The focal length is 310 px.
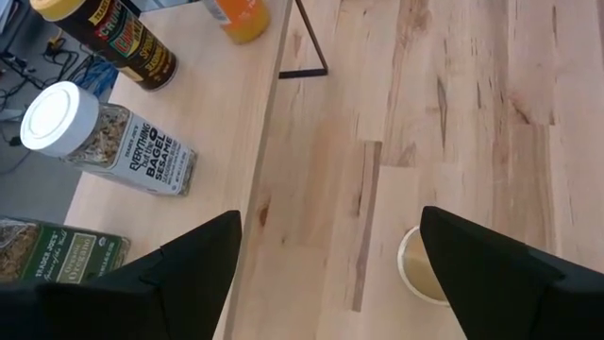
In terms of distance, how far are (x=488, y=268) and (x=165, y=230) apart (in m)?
0.241

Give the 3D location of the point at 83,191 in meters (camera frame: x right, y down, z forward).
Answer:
(-0.218, 0.018, 0.299)

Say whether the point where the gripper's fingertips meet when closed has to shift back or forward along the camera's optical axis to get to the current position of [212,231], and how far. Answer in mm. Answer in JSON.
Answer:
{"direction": "back", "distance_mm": 23}

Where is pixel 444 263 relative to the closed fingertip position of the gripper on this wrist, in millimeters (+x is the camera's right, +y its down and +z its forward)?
(32, 8, -18)

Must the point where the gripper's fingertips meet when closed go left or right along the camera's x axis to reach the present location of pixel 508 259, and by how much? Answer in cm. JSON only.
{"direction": "right", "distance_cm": 3.6}

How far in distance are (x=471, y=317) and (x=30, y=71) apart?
9.302 feet

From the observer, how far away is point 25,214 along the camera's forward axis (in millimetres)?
1599

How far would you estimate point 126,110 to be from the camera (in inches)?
7.93

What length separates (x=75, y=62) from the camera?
1.930 meters

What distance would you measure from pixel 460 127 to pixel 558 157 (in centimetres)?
9.8

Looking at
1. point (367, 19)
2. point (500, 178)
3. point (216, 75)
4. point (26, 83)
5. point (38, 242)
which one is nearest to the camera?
point (38, 242)

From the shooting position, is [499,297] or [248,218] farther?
[248,218]

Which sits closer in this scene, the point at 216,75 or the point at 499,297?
the point at 499,297

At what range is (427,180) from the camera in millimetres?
345

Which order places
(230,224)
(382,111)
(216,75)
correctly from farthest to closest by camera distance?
(382,111) > (216,75) > (230,224)

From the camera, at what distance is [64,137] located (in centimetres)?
16.7

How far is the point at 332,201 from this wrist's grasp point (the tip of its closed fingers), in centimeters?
26.3

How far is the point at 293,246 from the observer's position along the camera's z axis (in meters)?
0.367

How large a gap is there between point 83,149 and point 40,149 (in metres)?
0.020

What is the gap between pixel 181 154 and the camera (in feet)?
0.815

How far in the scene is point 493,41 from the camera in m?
0.375

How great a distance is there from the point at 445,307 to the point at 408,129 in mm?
199

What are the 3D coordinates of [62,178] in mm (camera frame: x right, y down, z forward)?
(-1280, 25, 1604)

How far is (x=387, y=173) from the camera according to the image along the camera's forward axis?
1.185 feet

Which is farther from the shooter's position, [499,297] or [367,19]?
[367,19]

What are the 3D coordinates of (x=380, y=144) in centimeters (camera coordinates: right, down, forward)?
(9.4, -3.5, 37.5)

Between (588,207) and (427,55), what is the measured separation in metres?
0.241
